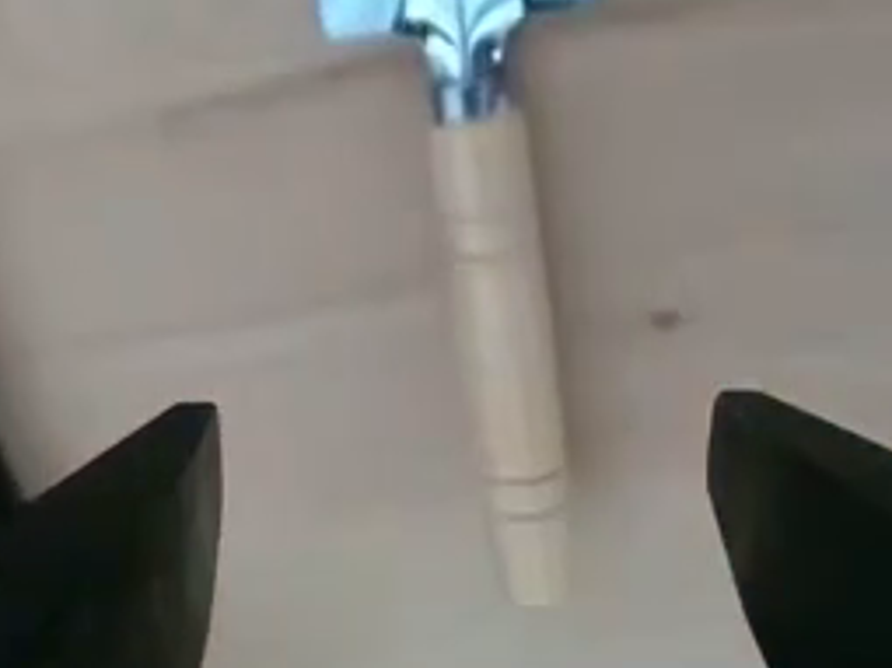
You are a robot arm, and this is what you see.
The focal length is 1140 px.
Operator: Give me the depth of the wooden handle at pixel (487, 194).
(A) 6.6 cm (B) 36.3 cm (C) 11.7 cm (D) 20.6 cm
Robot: D
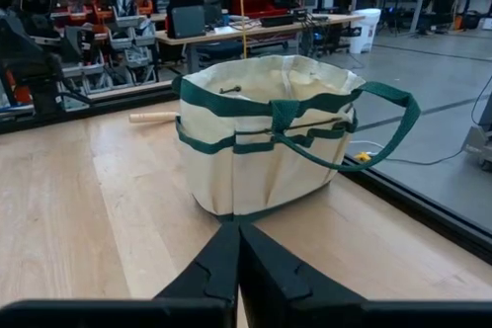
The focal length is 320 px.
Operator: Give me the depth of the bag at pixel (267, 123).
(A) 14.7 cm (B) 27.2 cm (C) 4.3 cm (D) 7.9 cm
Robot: B
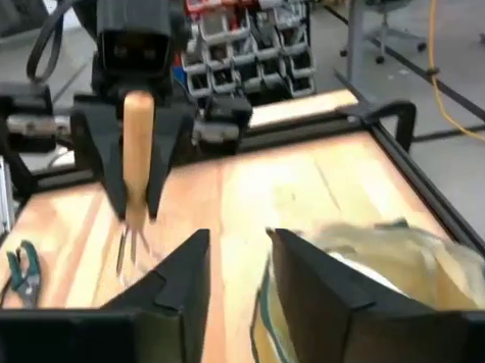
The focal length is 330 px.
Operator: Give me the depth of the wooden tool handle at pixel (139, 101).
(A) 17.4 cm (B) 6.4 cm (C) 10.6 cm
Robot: A
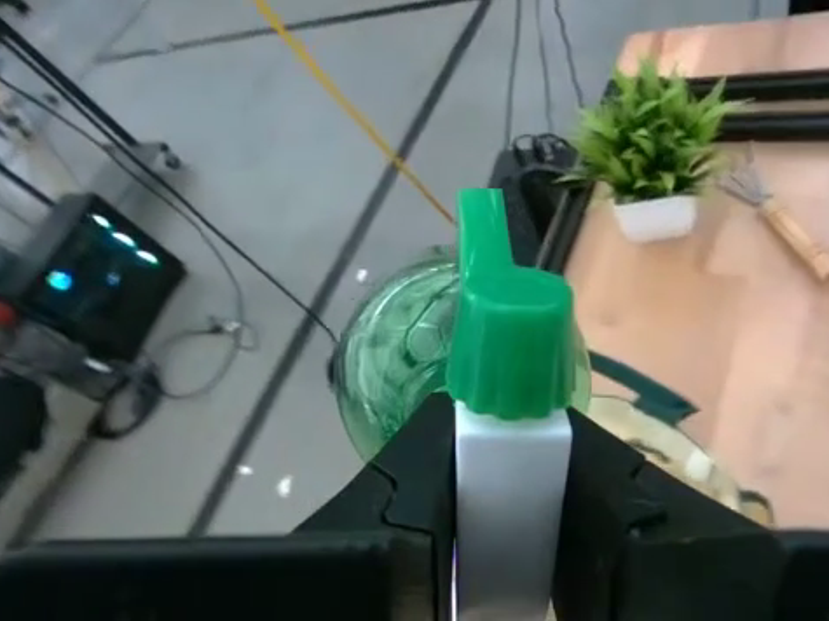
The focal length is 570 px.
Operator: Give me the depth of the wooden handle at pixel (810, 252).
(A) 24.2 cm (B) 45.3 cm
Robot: B
